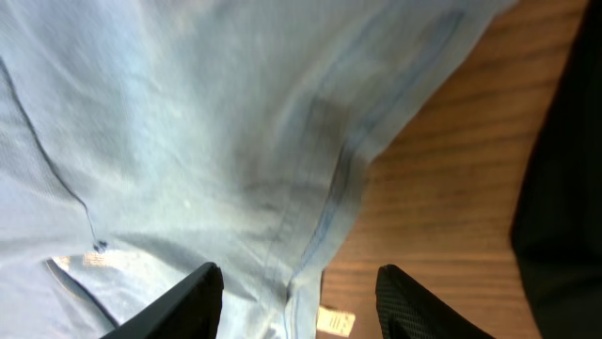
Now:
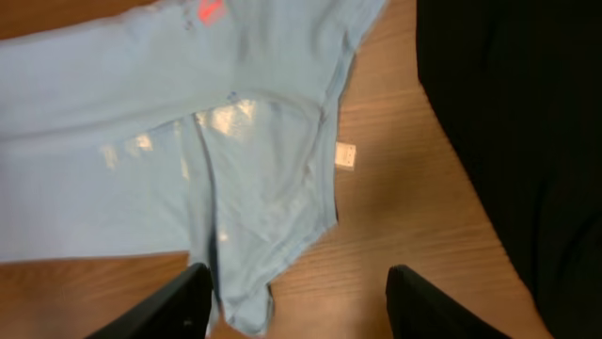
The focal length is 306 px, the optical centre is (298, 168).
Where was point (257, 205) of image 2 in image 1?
out of view
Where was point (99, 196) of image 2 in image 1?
out of view
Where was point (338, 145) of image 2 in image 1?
[323, 312]
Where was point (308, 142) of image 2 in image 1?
[269, 299]
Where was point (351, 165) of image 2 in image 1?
[347, 335]
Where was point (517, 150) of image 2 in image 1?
out of view
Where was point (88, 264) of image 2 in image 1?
out of view
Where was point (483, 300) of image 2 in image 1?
out of view
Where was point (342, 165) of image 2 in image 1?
[332, 333]
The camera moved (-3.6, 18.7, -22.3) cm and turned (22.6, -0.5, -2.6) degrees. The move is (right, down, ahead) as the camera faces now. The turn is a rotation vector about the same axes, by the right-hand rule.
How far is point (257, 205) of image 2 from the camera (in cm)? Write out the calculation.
Match in image 1: out of view, so can't triangulate
Estimated depth ≈ 40.2 cm
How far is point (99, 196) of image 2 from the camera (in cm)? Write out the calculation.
Match in image 1: out of view, so can't triangulate
Estimated depth ≈ 45.6 cm
